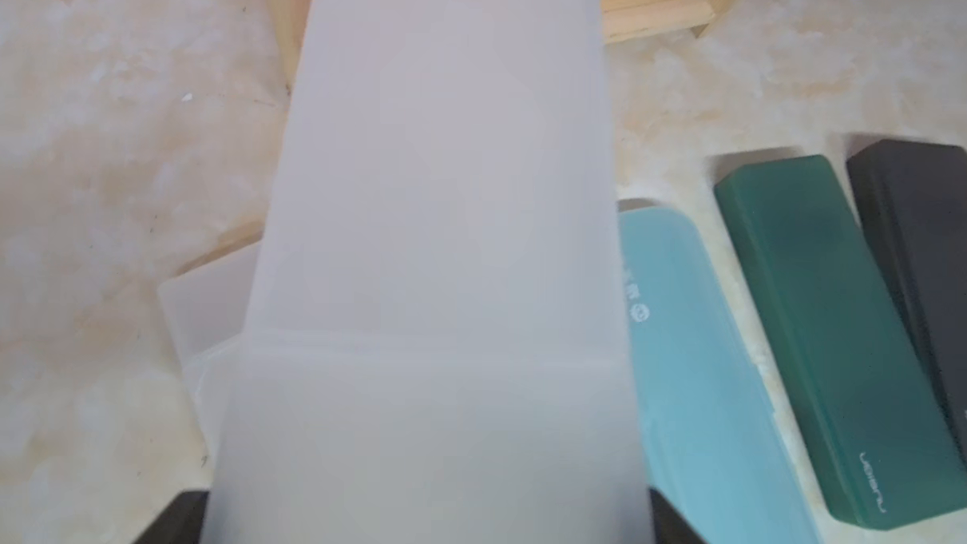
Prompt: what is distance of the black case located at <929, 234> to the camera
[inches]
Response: 13.4

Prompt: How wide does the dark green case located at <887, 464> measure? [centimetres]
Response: 7.5

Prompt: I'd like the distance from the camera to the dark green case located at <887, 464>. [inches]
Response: 11.3

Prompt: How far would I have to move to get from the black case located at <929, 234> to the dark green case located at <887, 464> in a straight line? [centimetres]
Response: 14.4

